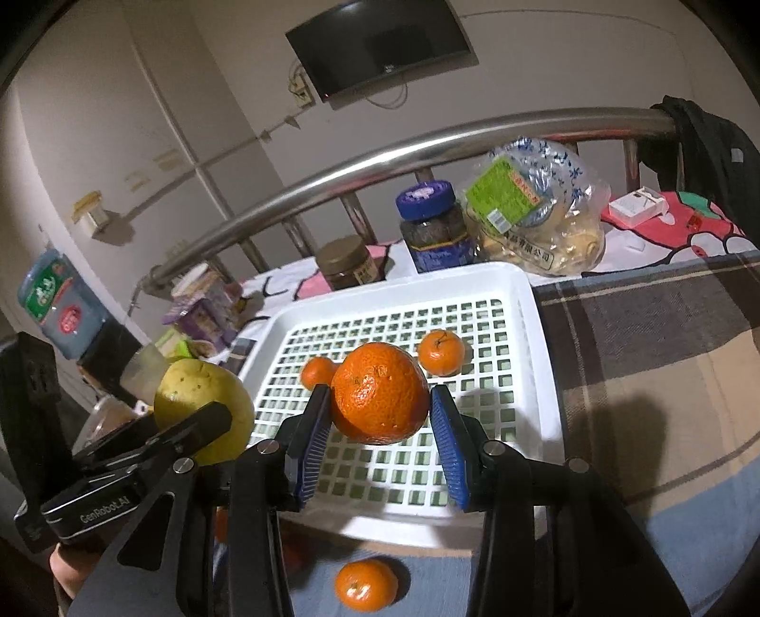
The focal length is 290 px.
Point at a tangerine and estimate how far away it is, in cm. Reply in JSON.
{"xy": [381, 395], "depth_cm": 10.4}
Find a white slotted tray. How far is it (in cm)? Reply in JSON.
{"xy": [384, 493], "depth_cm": 18.5}
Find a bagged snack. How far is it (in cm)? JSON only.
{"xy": [531, 200], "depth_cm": 25.3}
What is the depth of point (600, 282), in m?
0.248
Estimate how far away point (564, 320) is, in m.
0.239
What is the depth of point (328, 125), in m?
1.296
